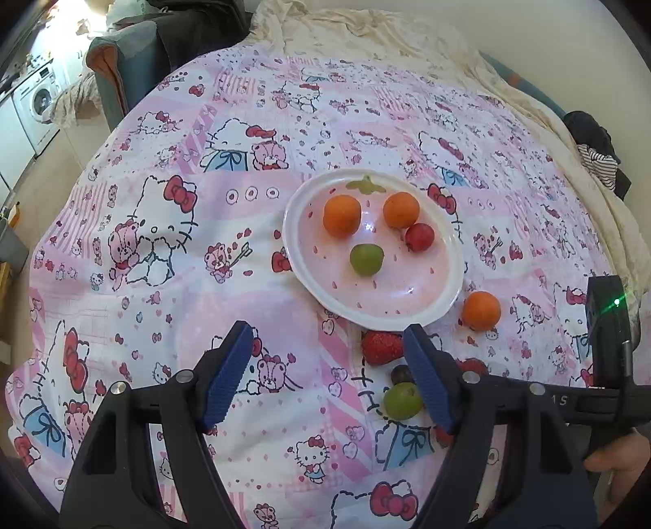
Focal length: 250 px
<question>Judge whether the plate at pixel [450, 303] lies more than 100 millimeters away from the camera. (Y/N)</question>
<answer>Y</answer>
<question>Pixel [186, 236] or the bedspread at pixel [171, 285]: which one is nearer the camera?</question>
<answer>the bedspread at pixel [171, 285]</answer>
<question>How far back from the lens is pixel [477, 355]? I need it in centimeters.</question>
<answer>21.3 centimeters</answer>
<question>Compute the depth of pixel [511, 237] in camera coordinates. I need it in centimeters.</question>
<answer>29.8 centimeters</answer>
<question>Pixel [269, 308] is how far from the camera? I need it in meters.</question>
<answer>0.197 meters</answer>
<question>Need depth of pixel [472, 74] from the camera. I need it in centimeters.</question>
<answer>81.2 centimeters</answer>
